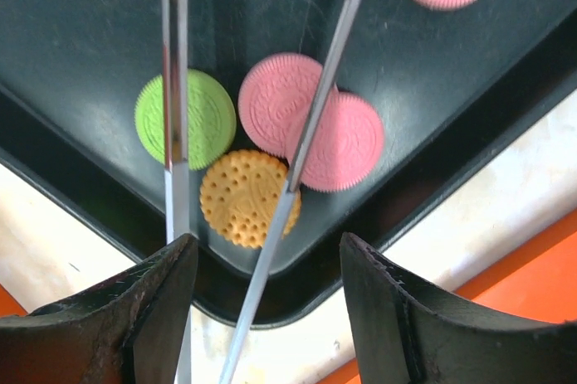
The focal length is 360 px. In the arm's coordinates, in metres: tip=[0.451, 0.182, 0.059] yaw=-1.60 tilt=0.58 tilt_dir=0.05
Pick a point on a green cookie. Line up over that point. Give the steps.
Green cookie: at (211, 106)
Spot straight below the gripper: (272, 220)
Gap right in the image ≈ -0.027 m
Gap up in the image ≈ 0.052 m
Image right, in the arm's axes = (cos(yaw), sin(yaw)) = (cos(-1.60), sin(-1.60)) = (-0.029, -1.000)
Image up, in the arm's axes = (-sin(yaw), cos(yaw)) = (1.000, -0.029)
Move = gap right × image right + gap up × image up = -0.027 × (-0.029, -1.000) + 0.052 × (1.000, -0.029) = (0.053, 0.025) m
Goal = tip + move = (0.451, 0.182) + (0.053, 0.025) = (0.504, 0.207) m
Length of the move = √(0.053² + 0.025²) = 0.059 m
Lined up already (within 0.02 m)? 0.059 ≥ 0.02, so no
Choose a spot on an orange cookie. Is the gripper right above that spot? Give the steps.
Orange cookie: at (245, 177)
Spot straight below the gripper: (272, 220)
Gap right in the image ≈ -0.013 m
Gap up in the image ≈ 0.021 m
Image right, in the arm's axes = (cos(yaw), sin(yaw)) = (cos(-1.60), sin(-1.60)) = (-0.029, -1.000)
Image up, in the arm's axes = (-sin(yaw), cos(yaw)) = (1.000, -0.029)
Move = gap right × image right + gap up × image up = -0.013 × (-0.029, -1.000) + 0.021 × (1.000, -0.029) = (0.021, 0.012) m
Goal = tip + move = (0.451, 0.182) + (0.021, 0.012) = (0.472, 0.194) m
Length of the move = √(0.021² + 0.012²) = 0.024 m
Lined up (within 0.02 m)? 0.024 ≥ 0.02, so no
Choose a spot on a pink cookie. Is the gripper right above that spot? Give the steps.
Pink cookie: at (347, 143)
Spot straight below the gripper: (272, 220)
Gap right in the image ≈ 0.033 m
Gap up in the image ≈ 0.038 m
Image right, in the arm's axes = (cos(yaw), sin(yaw)) = (cos(-1.60), sin(-1.60)) = (-0.029, -1.000)
Image up, in the arm's axes = (-sin(yaw), cos(yaw)) = (1.000, -0.029)
Move = gap right × image right + gap up × image up = 0.033 × (-0.029, -1.000) + 0.038 × (1.000, -0.029) = (0.037, -0.034) m
Goal = tip + move = (0.451, 0.182) + (0.037, -0.034) = (0.488, 0.148) m
Length of the move = √(0.037² + (-0.034)²) = 0.050 m
Lined up (within 0.02 m)? 0.050 ≥ 0.02, so no
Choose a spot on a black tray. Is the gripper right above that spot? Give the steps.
Black tray: at (44, 55)
Spot straight below the gripper: (272, 220)
Gap right in the image ≈ -0.104 m
Gap up in the image ≈ 0.074 m
Image right, in the arm's axes = (cos(yaw), sin(yaw)) = (cos(-1.60), sin(-1.60)) = (-0.029, -1.000)
Image up, in the arm's axes = (-sin(yaw), cos(yaw)) = (1.000, -0.029)
Move = gap right × image right + gap up × image up = -0.104 × (-0.029, -1.000) + 0.074 × (1.000, -0.029) = (0.077, 0.102) m
Goal = tip + move = (0.451, 0.182) + (0.077, 0.102) = (0.528, 0.284) m
Length of the move = √(0.077² + 0.102²) = 0.128 m
Lined up (within 0.02 m)? 0.128 ≥ 0.02, so no
